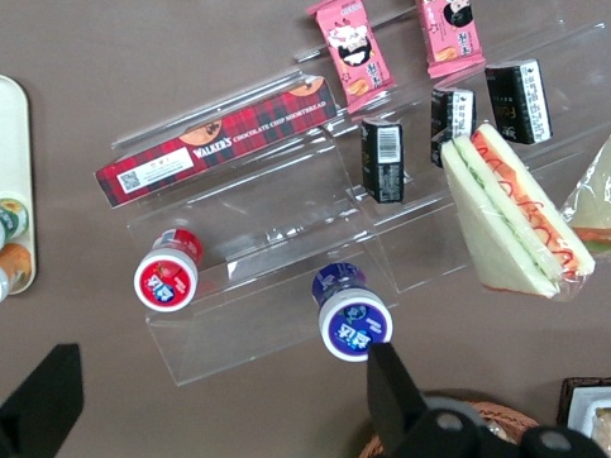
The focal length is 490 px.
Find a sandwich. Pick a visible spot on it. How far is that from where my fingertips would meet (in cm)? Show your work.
Where the fingertips would meet: pixel (229, 347), depth ≈ 15.5 cm
Sandwich: pixel (525, 249), depth ≈ 36.1 cm
Forward = object depth - fingertip depth = 36.1 - 15.5 = 20.6 cm
Right of the fingertips ≈ 20.8 cm
Down from the fingertips ≈ -0.1 cm
Straight-line distance = √(forward² + right² + down²) = √(20.6² + 20.8² + (-0.1)²) = 29.3 cm
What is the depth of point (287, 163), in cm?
57.6
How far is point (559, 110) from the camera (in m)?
0.574
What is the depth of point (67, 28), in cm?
55.4
